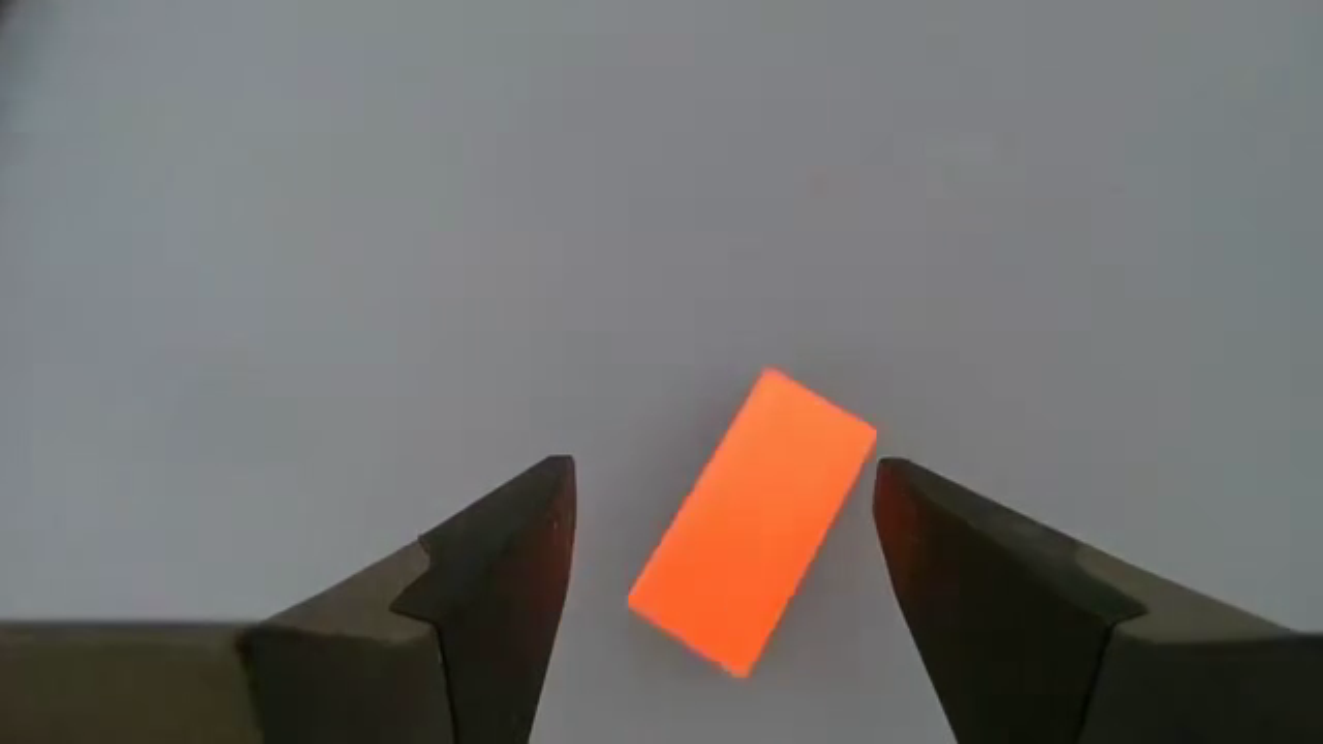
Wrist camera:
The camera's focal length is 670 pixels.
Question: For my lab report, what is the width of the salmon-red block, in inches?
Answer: 1.2 inches.

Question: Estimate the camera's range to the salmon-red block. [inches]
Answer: 5.7 inches.

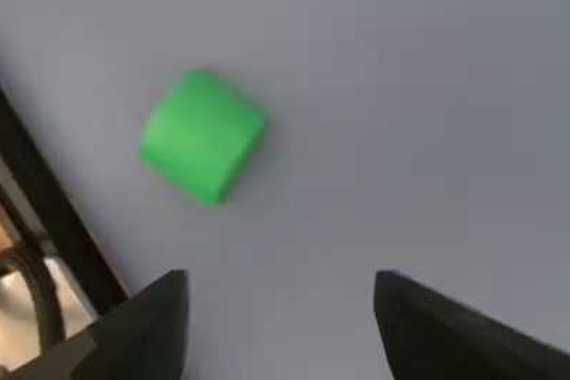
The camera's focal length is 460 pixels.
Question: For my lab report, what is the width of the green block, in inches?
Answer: 1.4 inches.

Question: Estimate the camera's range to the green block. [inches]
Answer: 6.0 inches.

